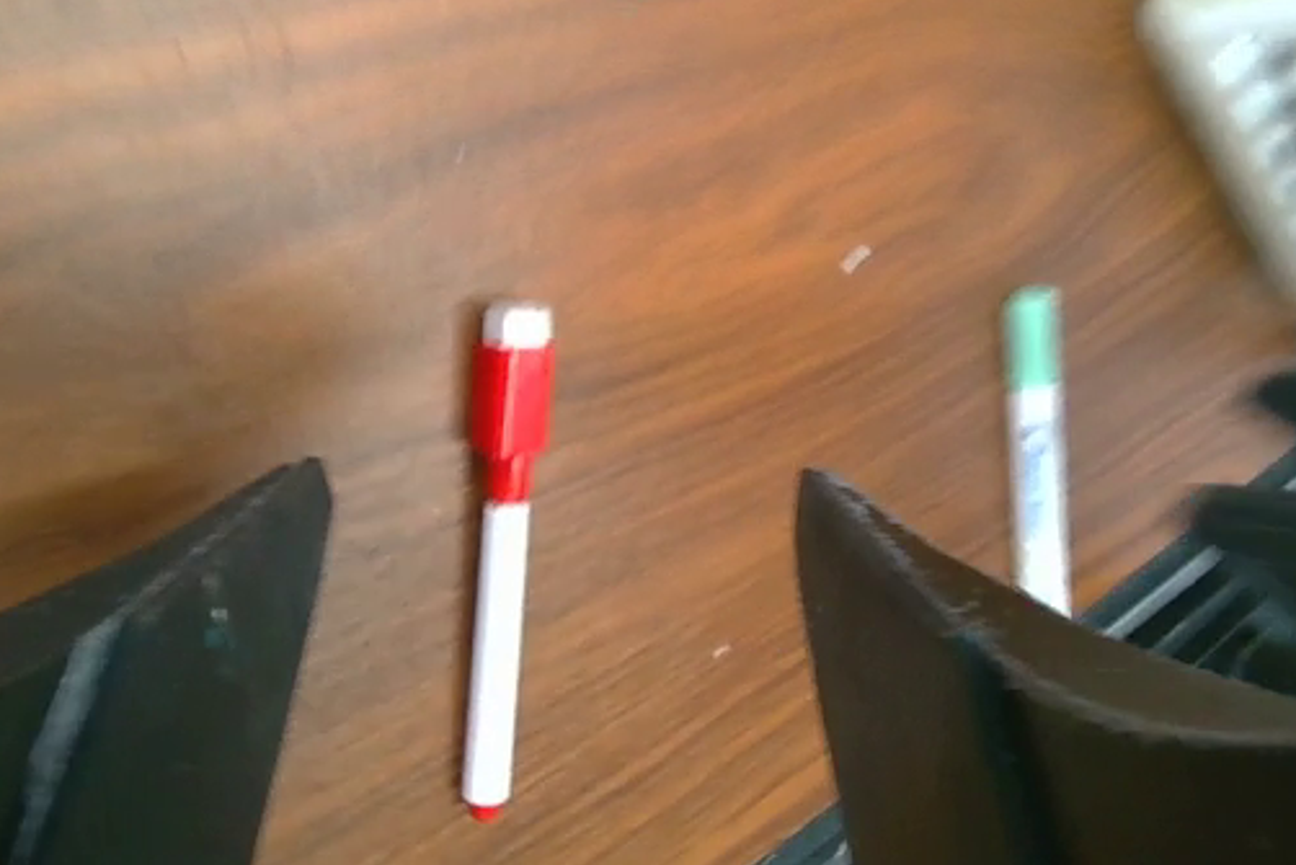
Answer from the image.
max dimension of the red pen cap (mm): 41
width of the red pen cap in scene (mm): 15
